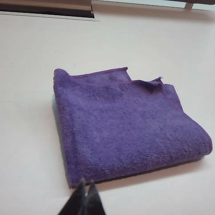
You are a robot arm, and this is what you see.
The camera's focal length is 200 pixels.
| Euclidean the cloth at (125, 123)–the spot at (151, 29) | 334 millimeters. |
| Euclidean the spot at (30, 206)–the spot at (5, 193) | 26 millimeters. |
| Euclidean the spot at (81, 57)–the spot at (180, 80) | 175 millimeters. |
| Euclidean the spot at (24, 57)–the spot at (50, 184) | 231 millimeters. |
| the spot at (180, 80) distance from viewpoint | 344 millimeters. |
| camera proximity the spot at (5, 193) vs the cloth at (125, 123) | The spot at (5, 193). |
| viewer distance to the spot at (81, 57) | 361 millimeters. |
